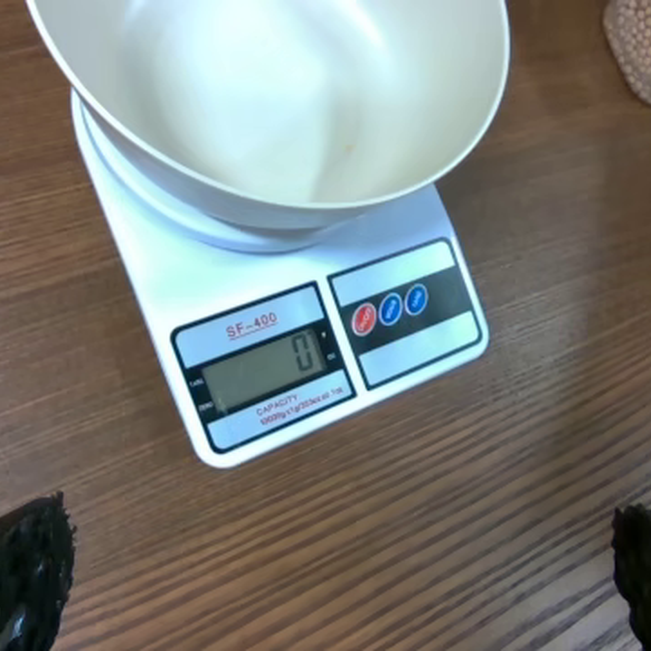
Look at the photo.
Along where the gripper points, the separation between its tips and the white bowl at pixel <293, 109> is 20.6 centimeters.
The white bowl at pixel <293, 109> lies to the gripper's left.
The left-right offset of the scale at pixel <306, 319> with respect to the end effector is 2.2 centimeters left.
The z-distance from the camera to the scale at pixel <306, 319> is 26.1 centimeters.
